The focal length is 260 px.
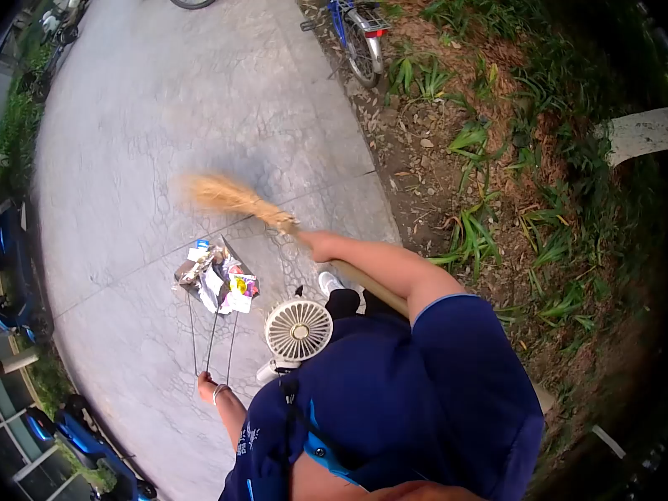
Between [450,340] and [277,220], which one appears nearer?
[450,340]

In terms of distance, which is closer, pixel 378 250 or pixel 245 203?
pixel 378 250

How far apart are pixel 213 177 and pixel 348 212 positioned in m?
0.69

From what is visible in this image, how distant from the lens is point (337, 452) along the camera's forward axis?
0.17m

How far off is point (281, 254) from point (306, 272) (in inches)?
6.37

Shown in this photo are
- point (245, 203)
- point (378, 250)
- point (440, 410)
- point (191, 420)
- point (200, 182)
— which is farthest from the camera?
point (191, 420)

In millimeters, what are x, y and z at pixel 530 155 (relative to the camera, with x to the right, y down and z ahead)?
(1150, -556, 1112)

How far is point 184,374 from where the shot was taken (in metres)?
1.34

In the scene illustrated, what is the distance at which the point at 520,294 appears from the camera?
49.85 inches

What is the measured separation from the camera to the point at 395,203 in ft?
4.35

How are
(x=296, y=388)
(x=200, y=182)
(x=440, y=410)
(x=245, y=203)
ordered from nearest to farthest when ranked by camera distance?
(x=440, y=410), (x=296, y=388), (x=245, y=203), (x=200, y=182)

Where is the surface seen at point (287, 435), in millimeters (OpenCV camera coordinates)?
(-48, 188, 209)

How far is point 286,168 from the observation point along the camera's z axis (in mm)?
1299

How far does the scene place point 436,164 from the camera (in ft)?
4.20

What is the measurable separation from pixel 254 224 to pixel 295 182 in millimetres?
313

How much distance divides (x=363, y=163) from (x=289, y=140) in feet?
1.36

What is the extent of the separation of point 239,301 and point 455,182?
4.009ft

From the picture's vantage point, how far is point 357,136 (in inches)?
50.28

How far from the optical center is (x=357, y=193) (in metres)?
1.30

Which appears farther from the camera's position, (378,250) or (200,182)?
(200,182)

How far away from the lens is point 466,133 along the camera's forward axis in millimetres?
1148

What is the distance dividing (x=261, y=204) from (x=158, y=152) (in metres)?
1.10

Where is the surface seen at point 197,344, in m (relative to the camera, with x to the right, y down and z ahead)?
(-0.844, 0.584, 1.357)
